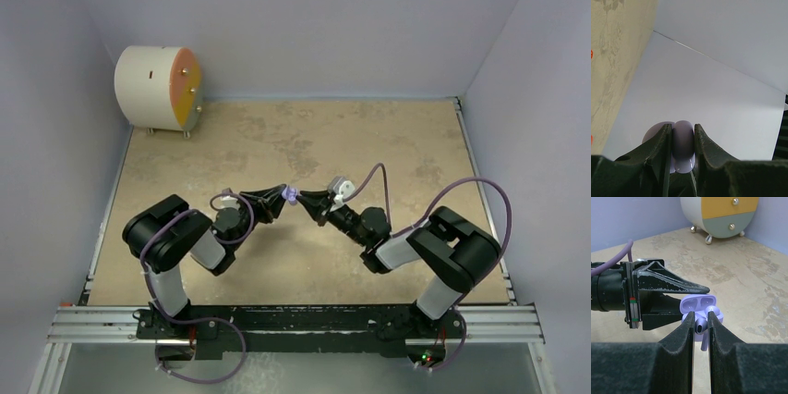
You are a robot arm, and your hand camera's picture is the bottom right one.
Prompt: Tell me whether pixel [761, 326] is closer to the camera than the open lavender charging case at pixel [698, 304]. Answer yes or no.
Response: No

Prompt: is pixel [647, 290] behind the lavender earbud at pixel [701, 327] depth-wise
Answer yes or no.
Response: Yes

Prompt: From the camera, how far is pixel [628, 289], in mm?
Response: Around 187 mm.

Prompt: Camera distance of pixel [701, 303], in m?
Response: Somewhere near 0.186 m.

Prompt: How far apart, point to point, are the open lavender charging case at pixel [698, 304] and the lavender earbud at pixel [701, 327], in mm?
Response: They're about 41 mm apart.

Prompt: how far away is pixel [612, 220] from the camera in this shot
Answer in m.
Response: Around 0.590 m.

